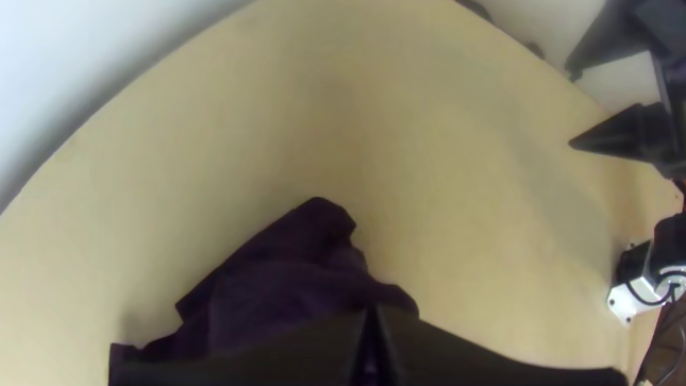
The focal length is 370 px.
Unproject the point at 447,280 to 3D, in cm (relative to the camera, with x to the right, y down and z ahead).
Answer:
(10.4, 8.7, 34.9)

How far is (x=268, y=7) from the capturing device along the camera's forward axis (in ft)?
1.677

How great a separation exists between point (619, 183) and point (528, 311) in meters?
0.271

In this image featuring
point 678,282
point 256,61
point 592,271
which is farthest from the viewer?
point 256,61

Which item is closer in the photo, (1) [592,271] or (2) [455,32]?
(1) [592,271]

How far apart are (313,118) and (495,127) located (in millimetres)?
232

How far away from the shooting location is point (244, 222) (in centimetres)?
35.9

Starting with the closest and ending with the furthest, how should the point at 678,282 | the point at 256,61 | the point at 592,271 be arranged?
the point at 678,282 < the point at 592,271 < the point at 256,61

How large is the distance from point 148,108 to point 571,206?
552 millimetres

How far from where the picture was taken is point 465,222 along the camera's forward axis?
37.9 centimetres

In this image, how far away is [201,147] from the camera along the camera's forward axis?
0.393 m

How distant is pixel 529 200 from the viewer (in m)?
0.400

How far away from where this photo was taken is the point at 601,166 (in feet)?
1.441

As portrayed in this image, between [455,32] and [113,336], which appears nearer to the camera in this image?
[113,336]

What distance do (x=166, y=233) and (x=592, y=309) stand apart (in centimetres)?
48.6

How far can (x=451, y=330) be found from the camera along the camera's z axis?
327 mm

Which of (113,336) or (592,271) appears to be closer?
(113,336)

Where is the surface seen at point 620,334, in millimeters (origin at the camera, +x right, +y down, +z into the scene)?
(340, 169, 330)

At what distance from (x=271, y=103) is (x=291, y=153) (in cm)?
7.7

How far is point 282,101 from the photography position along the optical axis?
429 mm

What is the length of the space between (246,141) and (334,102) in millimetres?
116

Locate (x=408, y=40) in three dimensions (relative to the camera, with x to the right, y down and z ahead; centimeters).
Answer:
(9.3, -22.4, 50.0)

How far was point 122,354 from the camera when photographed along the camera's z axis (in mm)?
276
